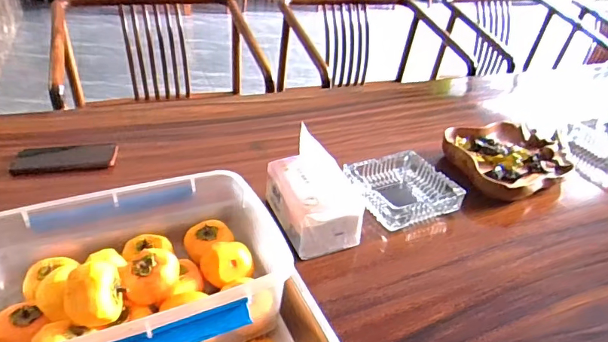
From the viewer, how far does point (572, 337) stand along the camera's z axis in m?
0.524

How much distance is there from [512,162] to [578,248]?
194mm

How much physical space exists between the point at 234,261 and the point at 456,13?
6.174ft

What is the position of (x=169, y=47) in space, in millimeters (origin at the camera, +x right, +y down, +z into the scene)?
(-493, -454, 1646)

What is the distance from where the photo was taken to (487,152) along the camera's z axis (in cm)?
85.6

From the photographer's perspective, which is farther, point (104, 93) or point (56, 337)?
point (104, 93)

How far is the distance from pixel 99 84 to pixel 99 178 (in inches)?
82.44

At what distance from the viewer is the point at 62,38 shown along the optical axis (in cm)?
132.4

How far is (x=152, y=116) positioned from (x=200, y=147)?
17.2 cm

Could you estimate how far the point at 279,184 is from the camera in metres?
0.646

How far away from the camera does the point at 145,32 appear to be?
161.3 centimetres

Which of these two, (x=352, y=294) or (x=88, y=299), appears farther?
(x=352, y=294)

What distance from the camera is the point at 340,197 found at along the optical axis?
0.611m

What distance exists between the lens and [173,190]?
573mm

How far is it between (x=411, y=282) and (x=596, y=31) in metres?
2.393

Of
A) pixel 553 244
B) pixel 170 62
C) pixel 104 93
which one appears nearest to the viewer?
pixel 553 244

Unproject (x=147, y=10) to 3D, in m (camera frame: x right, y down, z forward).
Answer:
(-0.558, -0.569, 1.601)

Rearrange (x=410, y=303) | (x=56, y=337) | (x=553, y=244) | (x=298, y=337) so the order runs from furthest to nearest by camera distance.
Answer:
(x=553, y=244)
(x=410, y=303)
(x=298, y=337)
(x=56, y=337)

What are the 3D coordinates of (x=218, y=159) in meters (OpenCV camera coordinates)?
(-0.166, -0.022, 0.855)

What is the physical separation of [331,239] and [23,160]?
0.553 metres

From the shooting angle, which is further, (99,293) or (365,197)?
(365,197)

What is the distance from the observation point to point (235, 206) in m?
0.608

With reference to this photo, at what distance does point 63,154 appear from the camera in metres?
0.793
